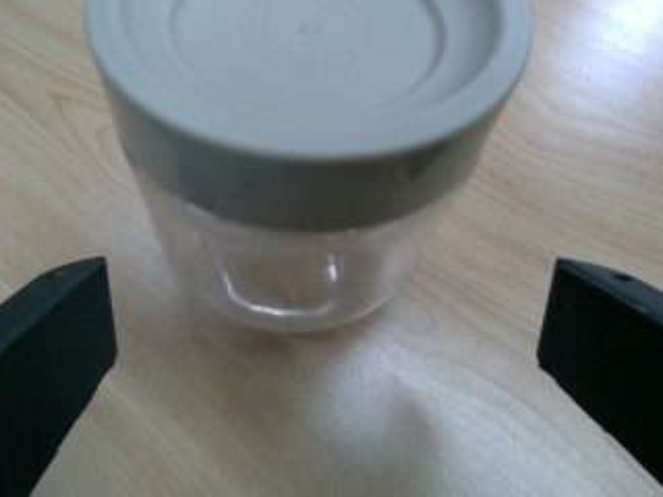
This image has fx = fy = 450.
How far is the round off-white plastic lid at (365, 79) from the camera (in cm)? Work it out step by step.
Physical size ~ 6.7 cm
Edges: (110, 79), (516, 79)
Apparent size = 516 - 110 = 406 px
Depth = focal length * physical size / apparent size = 450 * 6.7 / 406 = 7.4 cm
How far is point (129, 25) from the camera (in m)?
0.079
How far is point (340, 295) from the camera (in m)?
0.142
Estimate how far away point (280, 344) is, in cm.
13.8
